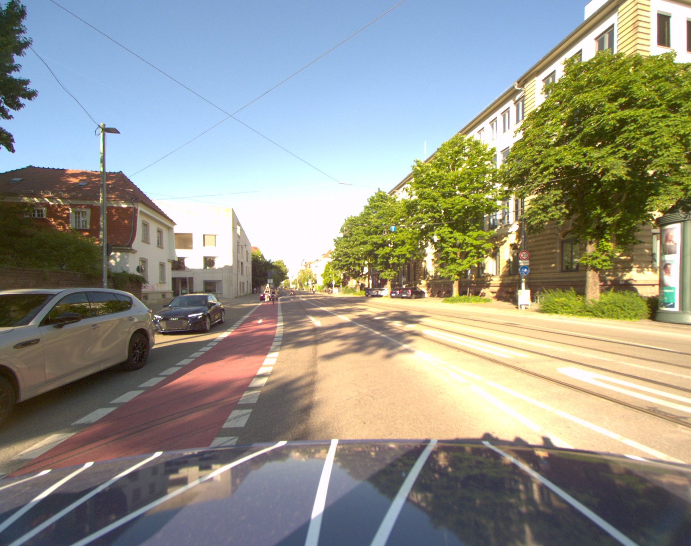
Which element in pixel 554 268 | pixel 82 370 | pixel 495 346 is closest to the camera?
pixel 82 370

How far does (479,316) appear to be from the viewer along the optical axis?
643 inches

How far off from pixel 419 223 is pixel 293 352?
20.2 metres

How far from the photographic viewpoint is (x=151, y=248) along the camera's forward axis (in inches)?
970

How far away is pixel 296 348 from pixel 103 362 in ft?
14.3

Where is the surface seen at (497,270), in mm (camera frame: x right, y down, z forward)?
(15514, -167, 30843)

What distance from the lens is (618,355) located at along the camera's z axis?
7.03 meters

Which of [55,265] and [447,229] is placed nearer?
[55,265]

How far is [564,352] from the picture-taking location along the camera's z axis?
289 inches

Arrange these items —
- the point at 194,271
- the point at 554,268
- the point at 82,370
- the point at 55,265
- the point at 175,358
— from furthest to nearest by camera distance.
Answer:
the point at 194,271
the point at 554,268
the point at 55,265
the point at 175,358
the point at 82,370

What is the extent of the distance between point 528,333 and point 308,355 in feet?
26.1

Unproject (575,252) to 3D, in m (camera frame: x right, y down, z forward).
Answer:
(19.89, -1.67, 26.41)

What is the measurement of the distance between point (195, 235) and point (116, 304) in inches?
1654

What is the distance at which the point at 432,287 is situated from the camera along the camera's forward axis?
41496 mm

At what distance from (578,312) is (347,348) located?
13552 millimetres

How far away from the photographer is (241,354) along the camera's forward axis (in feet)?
24.5

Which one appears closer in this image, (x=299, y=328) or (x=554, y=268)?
(x=299, y=328)

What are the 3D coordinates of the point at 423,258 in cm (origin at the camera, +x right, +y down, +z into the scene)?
(1154, -199, 4425)

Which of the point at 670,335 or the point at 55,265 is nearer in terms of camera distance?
the point at 670,335

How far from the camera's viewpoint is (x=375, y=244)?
40.2 metres

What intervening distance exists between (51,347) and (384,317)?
13581 millimetres

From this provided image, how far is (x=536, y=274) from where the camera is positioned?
982 inches

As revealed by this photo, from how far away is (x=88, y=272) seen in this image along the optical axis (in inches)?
568
